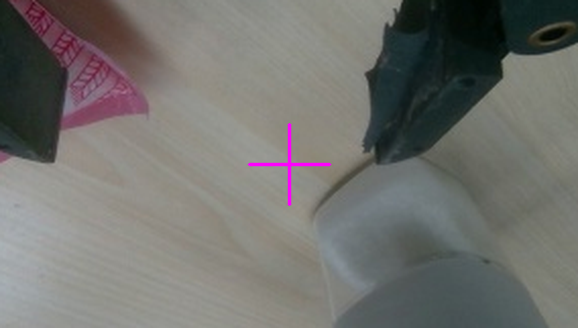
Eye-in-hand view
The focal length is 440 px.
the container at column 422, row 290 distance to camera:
6 inches
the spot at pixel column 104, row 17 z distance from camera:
6 inches
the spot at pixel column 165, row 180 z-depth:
9 inches
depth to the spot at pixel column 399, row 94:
3 inches
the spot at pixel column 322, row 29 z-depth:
7 inches
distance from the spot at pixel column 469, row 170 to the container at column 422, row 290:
4 inches
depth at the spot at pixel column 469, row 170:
9 inches
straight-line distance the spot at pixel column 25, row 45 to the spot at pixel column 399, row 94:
3 inches
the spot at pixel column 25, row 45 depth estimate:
3 inches
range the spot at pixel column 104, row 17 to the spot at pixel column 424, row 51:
5 inches
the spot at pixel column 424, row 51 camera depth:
3 inches
